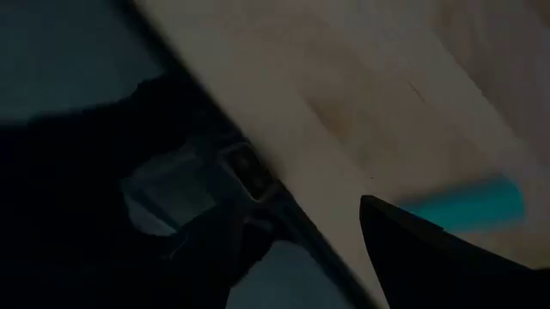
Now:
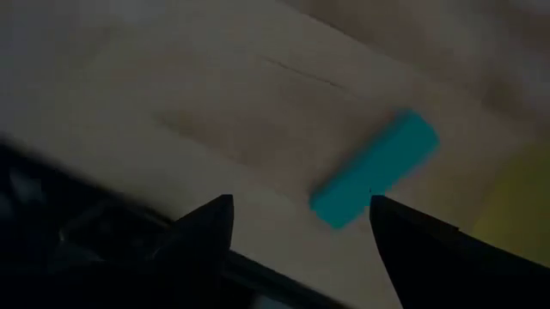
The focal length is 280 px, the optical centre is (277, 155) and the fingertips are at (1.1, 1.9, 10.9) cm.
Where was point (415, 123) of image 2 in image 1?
[509, 192]
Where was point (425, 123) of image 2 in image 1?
[517, 197]
